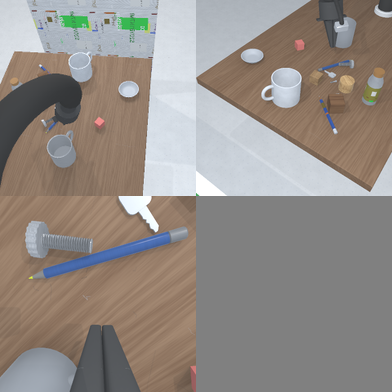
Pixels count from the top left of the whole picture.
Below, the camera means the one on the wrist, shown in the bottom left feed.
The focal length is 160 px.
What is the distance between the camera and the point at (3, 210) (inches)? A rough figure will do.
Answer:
6 inches
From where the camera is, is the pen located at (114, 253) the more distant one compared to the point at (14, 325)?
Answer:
No
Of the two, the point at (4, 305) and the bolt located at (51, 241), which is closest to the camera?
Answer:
The bolt located at (51, 241)
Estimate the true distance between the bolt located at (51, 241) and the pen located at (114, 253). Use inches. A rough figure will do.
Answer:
2 inches
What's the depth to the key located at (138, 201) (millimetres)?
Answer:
131 millimetres
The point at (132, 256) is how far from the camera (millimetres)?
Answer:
145 millimetres
